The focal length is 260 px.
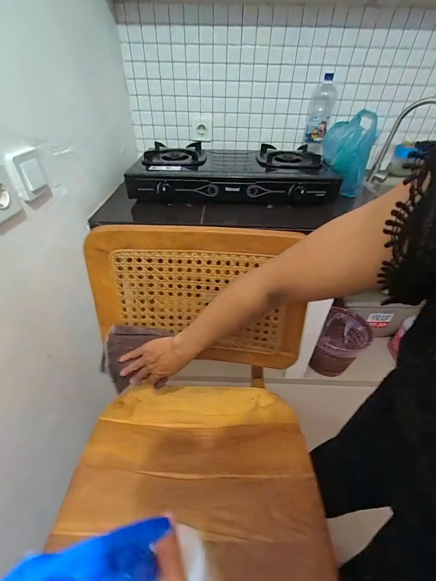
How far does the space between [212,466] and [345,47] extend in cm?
129.2

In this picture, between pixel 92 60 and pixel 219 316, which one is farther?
pixel 92 60

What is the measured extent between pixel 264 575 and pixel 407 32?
141.1cm

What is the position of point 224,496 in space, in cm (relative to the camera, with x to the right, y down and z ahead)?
(1.1, 35.8, 45.1)

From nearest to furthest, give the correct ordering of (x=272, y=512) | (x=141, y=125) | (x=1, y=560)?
(x=1, y=560) < (x=272, y=512) < (x=141, y=125)

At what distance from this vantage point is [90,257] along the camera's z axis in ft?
1.370

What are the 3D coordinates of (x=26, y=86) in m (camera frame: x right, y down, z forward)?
(-0.907, -0.969, 1.229)

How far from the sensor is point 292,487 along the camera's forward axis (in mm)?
452

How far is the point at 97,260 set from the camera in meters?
0.421

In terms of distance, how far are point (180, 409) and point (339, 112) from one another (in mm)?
1174

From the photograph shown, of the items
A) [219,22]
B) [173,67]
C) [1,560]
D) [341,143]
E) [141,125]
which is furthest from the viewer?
[141,125]

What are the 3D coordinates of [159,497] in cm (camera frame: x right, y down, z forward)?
(-10.1, 35.6, 44.5)

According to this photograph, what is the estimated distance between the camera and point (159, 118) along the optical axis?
3.669ft

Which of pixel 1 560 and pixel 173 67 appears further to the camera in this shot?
pixel 173 67

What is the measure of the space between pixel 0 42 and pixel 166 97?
0.753m

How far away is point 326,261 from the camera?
0.236 metres

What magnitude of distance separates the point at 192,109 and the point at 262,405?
3.780 feet

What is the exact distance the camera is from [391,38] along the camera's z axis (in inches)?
32.99

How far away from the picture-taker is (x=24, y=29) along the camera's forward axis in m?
1.040

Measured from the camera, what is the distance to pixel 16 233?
56.3 cm

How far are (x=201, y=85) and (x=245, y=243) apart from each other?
96.9cm

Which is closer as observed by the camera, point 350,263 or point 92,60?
point 350,263

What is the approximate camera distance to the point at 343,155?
2.622 feet
